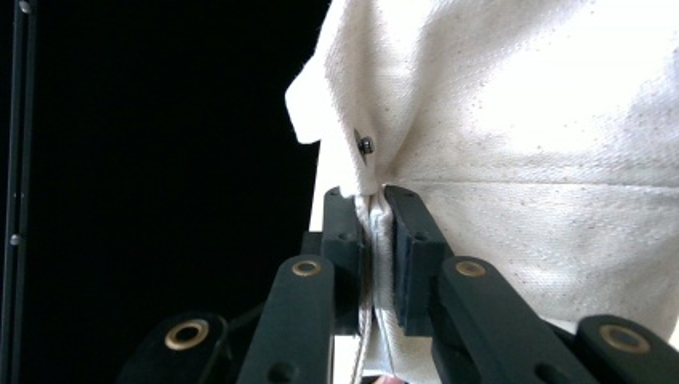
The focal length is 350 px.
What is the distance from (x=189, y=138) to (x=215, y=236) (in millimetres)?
294

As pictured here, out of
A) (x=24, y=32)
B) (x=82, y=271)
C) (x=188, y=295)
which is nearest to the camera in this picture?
(x=24, y=32)

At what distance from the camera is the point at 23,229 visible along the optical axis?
0.84m

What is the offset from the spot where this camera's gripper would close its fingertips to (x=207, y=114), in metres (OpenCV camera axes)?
(-0.386, -0.228, 0.883)

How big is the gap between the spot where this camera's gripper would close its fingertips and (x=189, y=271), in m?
1.06

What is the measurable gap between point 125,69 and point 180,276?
1.975 ft

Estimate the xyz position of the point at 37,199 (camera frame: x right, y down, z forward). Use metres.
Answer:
(-0.736, 0.019, 0.844)

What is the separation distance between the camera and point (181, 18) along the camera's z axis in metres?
0.95

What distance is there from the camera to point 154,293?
1032 millimetres

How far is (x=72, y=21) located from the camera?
33.25 inches

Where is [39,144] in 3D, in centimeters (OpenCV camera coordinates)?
(-72.3, -11.3, 83.4)

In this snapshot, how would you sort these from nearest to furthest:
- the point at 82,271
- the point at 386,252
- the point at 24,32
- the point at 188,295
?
the point at 386,252 < the point at 24,32 < the point at 82,271 < the point at 188,295

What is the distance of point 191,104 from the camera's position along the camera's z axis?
990mm

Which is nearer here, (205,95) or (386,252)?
(386,252)

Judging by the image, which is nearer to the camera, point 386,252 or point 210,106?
point 386,252

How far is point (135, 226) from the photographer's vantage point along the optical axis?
3.215 feet

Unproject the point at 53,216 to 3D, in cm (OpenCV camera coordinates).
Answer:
(-71.7, 6.3, 86.8)

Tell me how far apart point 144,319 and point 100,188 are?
0.41 metres

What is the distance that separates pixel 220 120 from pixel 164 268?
47.0 centimetres

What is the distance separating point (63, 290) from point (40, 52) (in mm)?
594

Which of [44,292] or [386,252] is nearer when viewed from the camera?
[386,252]

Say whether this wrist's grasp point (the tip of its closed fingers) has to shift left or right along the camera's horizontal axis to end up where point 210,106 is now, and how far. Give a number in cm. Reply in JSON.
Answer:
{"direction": "left", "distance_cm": 37.5}

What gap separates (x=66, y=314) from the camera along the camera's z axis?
2.990ft

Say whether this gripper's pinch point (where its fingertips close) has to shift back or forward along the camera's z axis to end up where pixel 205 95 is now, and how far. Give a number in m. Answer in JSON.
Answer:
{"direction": "forward", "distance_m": 0.875}

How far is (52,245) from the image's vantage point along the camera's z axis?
0.87 meters

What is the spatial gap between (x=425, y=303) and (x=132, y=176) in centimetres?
106.3

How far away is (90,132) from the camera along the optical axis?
892 mm
